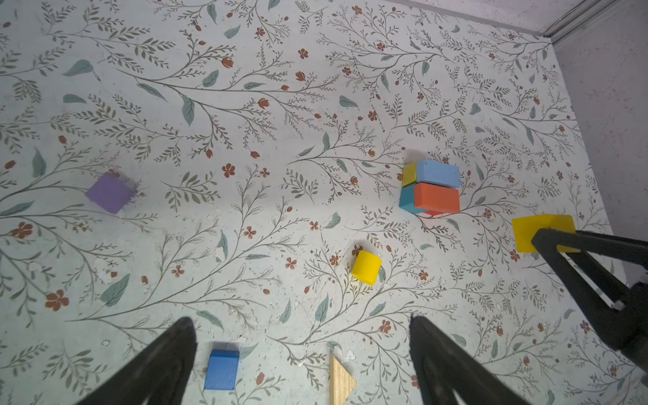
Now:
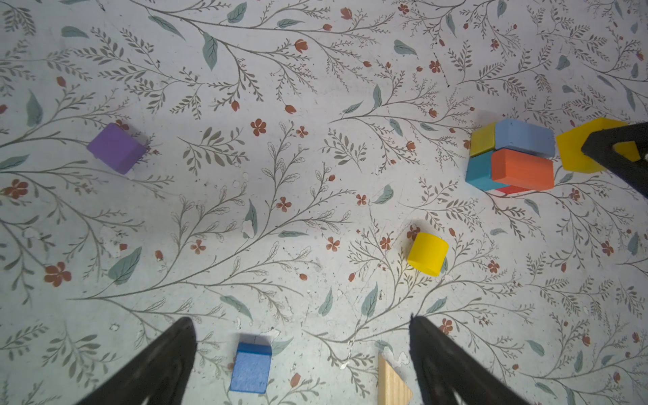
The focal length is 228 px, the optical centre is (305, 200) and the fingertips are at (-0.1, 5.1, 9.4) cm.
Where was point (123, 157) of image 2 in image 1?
[115, 200]
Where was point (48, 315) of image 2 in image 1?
[48, 336]
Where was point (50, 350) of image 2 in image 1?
[49, 366]
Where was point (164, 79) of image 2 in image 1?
[149, 134]
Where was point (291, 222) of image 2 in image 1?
[256, 247]
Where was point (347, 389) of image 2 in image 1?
[304, 384]
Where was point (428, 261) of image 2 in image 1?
[366, 274]
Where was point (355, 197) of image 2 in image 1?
[308, 223]
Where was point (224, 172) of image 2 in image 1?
[200, 208]
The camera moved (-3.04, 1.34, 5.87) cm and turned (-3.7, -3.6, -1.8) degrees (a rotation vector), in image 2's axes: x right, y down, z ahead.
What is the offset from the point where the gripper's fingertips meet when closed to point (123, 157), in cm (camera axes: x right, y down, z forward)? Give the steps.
Same point in image 1: (115, 200)
Lens distortion: small, but non-square pixels can throw off triangulation
Depth ≈ 19.6 cm
Right of the camera ≈ -15.6 cm
Down from the camera ≈ -3.4 cm
From the fingertips = (right, down, depth) - fingertips = (-15.6, -3.4, 19.6) - (-0.1, 5.1, 9.4) = (-15.5, -8.5, 10.2) cm
If I closed now, would that point be between the fingertips? no
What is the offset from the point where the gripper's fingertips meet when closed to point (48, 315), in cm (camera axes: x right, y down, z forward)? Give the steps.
Same point in image 1: (48, 336)
Lens distortion: small
Without the rotation = (48, 336) rotated by (3.7, 3.6, 1.8) degrees = (82, 302)
Disparity in x = 82 - 48 = 34 px
Pixels from centre = 82 - 305 = -223 px
Depth = (focal length · move right - pixels from centre · move ahead) / disparity = (228 · (-3.04) - (-223) · 5.87) / 34 = (-693.12 - (-1309.01)) / 34 = 615.89 / 34 = 18.1 cm
Right of the camera ≈ -20.5 cm
Down from the camera ≈ 8.7 cm
From the fingertips = (right, down, depth) - fingertips = (-20.5, 8.7, 18.1) - (-0.1, 5.1, 9.4) = (-20.4, 3.6, 8.7) cm
If I closed now, would that point be between the fingertips? no
